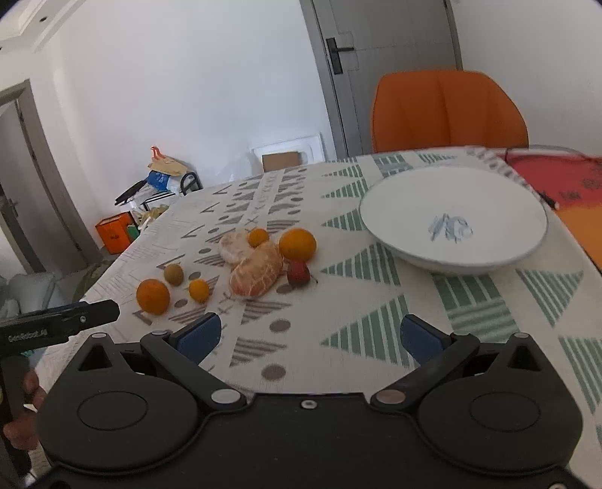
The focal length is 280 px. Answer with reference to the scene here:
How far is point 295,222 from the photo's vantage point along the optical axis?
36.3 centimetres

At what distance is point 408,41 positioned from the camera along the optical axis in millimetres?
1209

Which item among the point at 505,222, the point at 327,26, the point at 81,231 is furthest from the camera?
the point at 81,231

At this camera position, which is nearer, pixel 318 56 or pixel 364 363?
pixel 364 363

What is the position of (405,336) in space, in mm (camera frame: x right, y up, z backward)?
(44, -40, -120)

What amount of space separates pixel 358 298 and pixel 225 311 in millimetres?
129

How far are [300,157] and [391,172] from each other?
4.457 feet

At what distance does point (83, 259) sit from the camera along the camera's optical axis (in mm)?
2185

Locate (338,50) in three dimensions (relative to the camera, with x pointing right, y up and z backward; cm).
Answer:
(16.2, 112.7, -129.8)

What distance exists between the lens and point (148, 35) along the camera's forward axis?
49.20 inches

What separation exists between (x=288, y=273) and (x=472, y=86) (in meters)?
0.772

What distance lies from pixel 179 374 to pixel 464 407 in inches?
2.72

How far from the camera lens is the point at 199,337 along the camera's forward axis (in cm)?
10.7

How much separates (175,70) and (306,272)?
6.193 feet

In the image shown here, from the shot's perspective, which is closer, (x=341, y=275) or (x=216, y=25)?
(x=341, y=275)

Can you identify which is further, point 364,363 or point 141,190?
point 141,190

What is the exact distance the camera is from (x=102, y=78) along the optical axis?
141.0cm

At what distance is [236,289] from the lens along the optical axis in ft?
0.856

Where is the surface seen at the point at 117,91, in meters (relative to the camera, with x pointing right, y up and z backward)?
(-1.442, 1.182, -1.489)

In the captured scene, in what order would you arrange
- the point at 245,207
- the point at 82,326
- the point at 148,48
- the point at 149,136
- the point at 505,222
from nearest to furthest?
the point at 82,326 → the point at 505,222 → the point at 245,207 → the point at 148,48 → the point at 149,136

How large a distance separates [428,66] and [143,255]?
1.687m

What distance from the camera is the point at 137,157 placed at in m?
1.805

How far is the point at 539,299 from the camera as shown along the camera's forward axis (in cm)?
17.6
